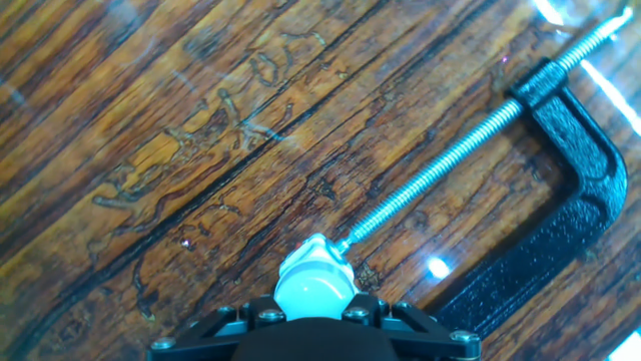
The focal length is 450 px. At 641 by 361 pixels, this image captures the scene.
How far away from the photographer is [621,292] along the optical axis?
0.361 m

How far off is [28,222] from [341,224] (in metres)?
0.239

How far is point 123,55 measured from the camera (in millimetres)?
343

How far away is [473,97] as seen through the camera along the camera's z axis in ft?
1.149

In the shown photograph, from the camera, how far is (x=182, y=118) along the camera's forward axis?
34.5 centimetres

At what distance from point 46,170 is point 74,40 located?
0.100 metres

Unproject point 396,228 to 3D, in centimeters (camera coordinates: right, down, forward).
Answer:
(5.7, 4.1, 35.6)

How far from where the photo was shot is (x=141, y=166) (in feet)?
1.142

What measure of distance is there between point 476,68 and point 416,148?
7.6 cm

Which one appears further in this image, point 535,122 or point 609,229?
point 609,229

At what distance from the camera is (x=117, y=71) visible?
1.128 feet

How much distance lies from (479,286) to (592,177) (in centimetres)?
11.9

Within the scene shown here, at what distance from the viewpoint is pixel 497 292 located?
1.141ft

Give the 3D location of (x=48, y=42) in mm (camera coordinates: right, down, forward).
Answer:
(-205, -100, 339)

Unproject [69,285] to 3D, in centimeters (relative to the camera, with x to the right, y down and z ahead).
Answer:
(-19.6, 8.4, 35.2)

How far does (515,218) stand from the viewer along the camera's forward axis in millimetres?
356

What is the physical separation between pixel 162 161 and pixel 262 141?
78mm

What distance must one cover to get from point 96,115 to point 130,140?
0.104ft

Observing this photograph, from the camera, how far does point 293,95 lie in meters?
0.347
